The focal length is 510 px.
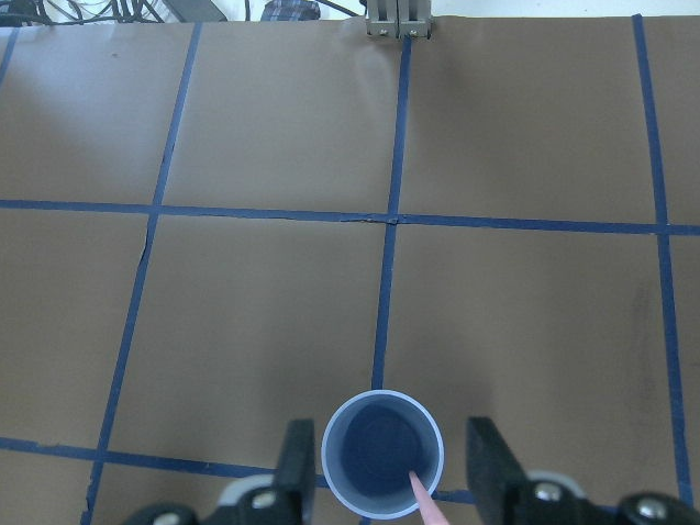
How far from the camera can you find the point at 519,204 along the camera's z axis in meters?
0.482

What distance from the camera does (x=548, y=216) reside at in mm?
475

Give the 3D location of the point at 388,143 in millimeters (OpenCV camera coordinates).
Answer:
(39, -121, 518)

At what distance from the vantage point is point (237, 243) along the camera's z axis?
507mm

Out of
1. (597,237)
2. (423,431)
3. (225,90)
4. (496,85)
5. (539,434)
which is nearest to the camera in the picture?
(423,431)

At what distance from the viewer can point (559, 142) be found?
495 millimetres

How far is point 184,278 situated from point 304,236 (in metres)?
0.126

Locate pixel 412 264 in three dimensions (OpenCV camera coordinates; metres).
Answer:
(0.059, 0.002, 0.478)

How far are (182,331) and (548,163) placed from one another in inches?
15.20

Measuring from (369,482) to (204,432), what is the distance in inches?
6.04

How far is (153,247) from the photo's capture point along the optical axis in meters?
0.518

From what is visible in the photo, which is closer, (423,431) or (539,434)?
(423,431)

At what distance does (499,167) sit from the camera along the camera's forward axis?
1.625 ft

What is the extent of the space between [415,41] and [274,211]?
24.1 cm

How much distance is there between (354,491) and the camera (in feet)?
1.229

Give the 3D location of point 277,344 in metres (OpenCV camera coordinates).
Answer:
(-0.067, 0.076, 0.472)

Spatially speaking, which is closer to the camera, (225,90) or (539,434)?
(539,434)

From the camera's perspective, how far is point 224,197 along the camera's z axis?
0.524m

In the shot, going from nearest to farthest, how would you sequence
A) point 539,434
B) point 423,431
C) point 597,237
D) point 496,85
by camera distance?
point 423,431 < point 539,434 < point 597,237 < point 496,85

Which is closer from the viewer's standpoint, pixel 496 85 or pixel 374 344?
pixel 374 344

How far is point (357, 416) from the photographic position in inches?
17.04

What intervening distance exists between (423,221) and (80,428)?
37.5cm

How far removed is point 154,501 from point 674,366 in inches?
18.05
